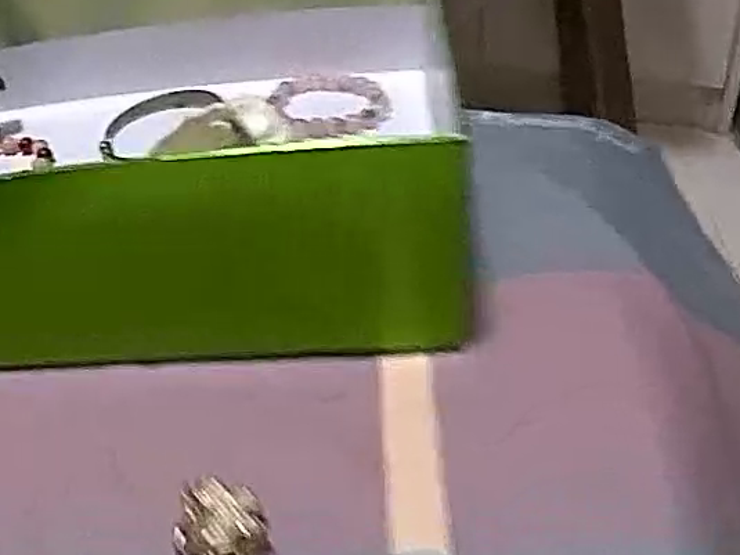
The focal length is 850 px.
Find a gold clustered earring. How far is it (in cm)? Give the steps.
Position in the image: (223, 526)
Edges: (173, 535), (265, 516)
Size in the image = √((265 - 173)² + (535 - 516)²) = 94 px
Physical size ≈ 2.5 cm
Depth = focal length × physical size / size in the image = 850 × 2.5 / 94 = 22.6 cm
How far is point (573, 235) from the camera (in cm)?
29.0
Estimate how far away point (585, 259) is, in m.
0.281
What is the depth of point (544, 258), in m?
0.283
